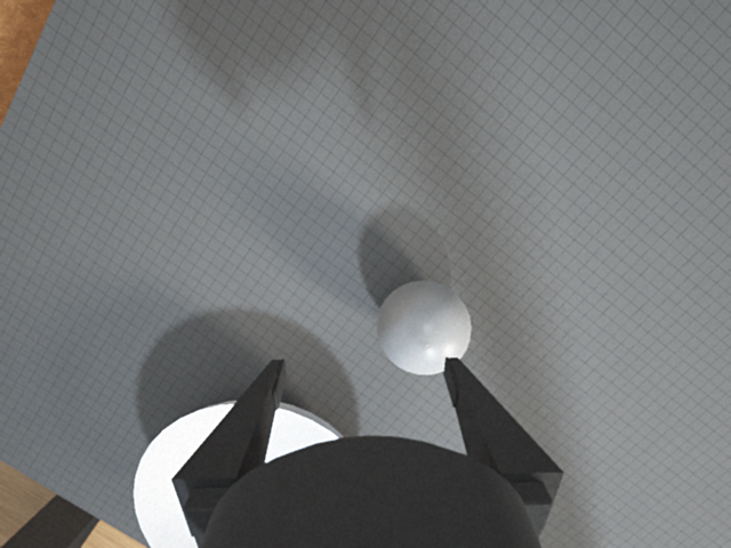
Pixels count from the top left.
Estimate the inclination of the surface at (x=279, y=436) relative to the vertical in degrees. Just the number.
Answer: 90
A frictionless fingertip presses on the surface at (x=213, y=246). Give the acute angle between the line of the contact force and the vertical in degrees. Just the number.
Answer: 0
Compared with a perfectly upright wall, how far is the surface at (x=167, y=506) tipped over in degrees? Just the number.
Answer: 31
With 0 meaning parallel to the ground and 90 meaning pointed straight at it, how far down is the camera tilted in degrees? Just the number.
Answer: 76
